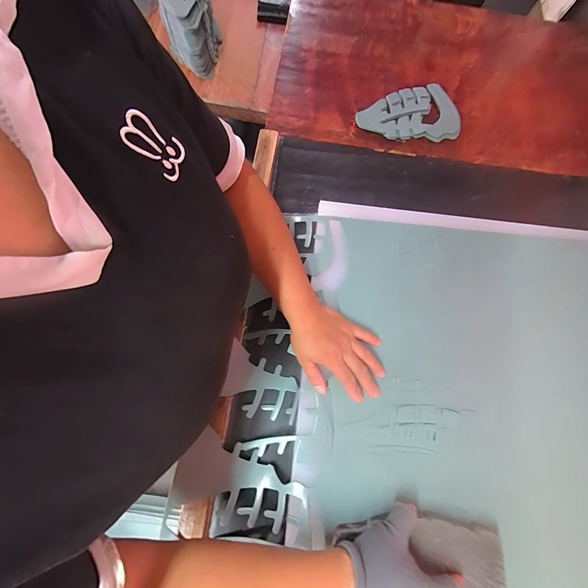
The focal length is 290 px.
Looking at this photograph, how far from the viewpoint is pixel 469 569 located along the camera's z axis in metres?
0.332

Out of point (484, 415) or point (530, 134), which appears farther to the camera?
point (530, 134)

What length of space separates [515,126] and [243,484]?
2.513 ft

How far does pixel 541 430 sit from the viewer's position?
16.81 inches

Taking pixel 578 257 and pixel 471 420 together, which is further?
pixel 578 257

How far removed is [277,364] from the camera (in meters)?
0.430

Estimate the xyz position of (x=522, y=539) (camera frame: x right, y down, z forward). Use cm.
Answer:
(28.7, 30.8, 37.3)

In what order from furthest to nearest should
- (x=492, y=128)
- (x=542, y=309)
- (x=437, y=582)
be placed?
1. (x=492, y=128)
2. (x=542, y=309)
3. (x=437, y=582)

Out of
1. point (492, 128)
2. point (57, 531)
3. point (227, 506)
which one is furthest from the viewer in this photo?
point (492, 128)

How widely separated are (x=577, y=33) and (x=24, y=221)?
1.046 meters

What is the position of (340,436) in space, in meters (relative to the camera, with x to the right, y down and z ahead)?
(0.060, 0.186, 0.384)

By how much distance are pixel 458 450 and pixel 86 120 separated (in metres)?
0.492

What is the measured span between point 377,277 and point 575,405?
0.360 meters

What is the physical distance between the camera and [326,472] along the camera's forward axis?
0.373 m

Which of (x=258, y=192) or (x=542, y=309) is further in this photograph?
(x=542, y=309)

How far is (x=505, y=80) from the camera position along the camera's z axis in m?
0.570

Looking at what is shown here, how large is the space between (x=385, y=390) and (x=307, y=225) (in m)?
0.273

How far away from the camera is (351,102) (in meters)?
0.564

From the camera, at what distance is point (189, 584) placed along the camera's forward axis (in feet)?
0.802

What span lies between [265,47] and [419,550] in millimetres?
1175

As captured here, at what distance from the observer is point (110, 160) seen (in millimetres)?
158

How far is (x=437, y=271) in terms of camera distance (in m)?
0.450

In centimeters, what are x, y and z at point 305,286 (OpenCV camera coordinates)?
(1.6, -1.0, 38.5)
